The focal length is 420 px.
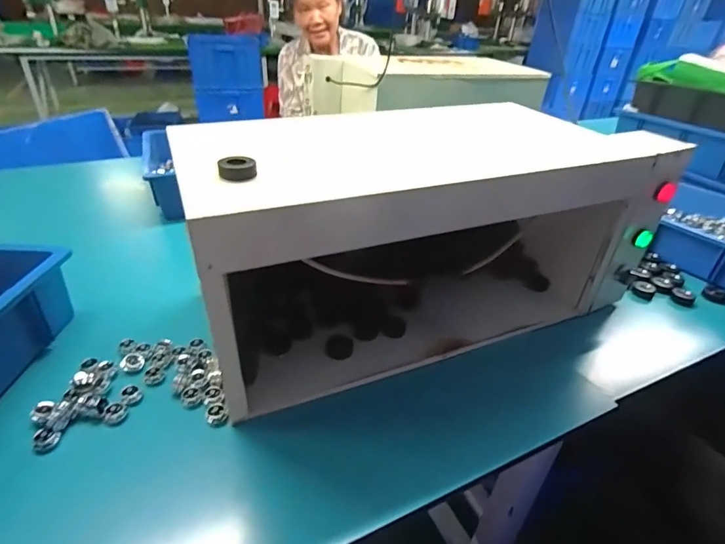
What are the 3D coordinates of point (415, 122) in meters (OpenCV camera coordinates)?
(0.080, -0.224, 0.633)

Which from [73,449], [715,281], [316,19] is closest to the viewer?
[73,449]

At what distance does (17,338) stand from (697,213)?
145.6 cm

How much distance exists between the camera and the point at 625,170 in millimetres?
561

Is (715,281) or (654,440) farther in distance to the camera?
(715,281)

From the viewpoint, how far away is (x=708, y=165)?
3.646 feet

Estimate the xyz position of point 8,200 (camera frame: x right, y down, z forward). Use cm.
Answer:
(-87.8, -17.8, 104.6)

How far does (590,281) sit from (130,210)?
133.8cm

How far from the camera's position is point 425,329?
2.233 feet

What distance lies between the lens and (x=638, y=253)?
2.238 ft

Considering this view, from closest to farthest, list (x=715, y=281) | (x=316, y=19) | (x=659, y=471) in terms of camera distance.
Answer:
(x=659, y=471), (x=715, y=281), (x=316, y=19)

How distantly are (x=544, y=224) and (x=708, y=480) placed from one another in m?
0.45

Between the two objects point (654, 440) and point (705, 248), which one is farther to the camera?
point (705, 248)

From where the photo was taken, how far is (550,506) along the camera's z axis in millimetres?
680

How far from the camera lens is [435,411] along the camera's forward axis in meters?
0.57

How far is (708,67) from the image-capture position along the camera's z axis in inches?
42.46

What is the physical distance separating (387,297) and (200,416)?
31.6 centimetres

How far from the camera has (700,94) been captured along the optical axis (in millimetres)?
1123

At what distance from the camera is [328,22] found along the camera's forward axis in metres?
1.60

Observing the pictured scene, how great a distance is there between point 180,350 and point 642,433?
0.69m

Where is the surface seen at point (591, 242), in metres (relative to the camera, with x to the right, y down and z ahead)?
(0.371, -0.048, 0.682)

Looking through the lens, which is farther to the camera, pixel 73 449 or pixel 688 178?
pixel 688 178

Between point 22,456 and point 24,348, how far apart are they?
0.548 ft
